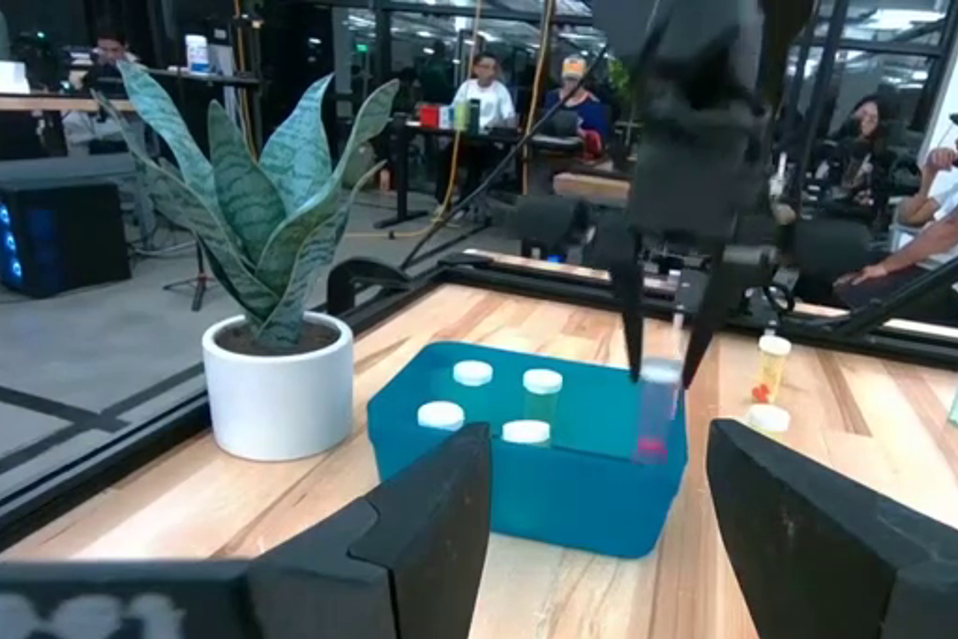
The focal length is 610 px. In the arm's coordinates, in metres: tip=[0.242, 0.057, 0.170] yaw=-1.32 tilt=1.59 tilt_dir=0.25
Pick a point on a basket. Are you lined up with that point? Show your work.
Basket: pixel (512, 491)
Spot straight below the gripper: below the image
Offset right in the image ≈ -0.017 m
Offset up in the image ≈ 0.203 m
Image right, in the arm's axes = (cos(yaw), sin(yaw)) = (cos(-1.32), sin(-1.32)) = (0.248, -0.969)
Image up, in the arm's axes = (-sin(yaw), cos(yaw)) = (0.969, 0.248)
Move = offset right × image right + offset up × image up = -0.017 × (0.248, -0.969) + 0.203 × (0.969, 0.248) = (0.192, 0.067) m
Target = tip + move = (0.242, 0.057) + (0.192, 0.067) = (0.434, 0.124) m
Length of the move = √(0.192² + 0.067²) = 0.203 m
Lined up (within 0.02 m)? 0.203 ≥ 0.02, so no
